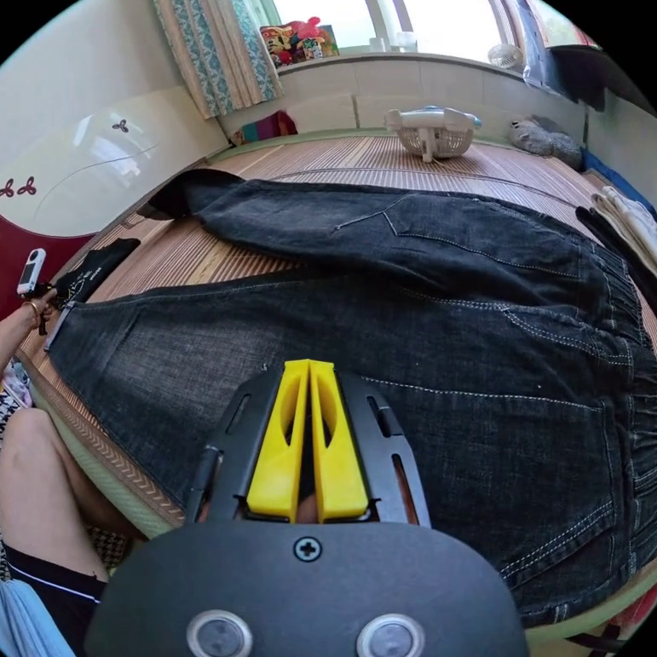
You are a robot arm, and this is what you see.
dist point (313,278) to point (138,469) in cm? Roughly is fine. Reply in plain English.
approx 30 cm

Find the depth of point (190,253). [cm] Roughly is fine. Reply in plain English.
Approximately 41 cm.

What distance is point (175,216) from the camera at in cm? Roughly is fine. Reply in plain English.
I'd estimate 55 cm.

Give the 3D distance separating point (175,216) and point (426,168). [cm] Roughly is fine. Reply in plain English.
About 70 cm.

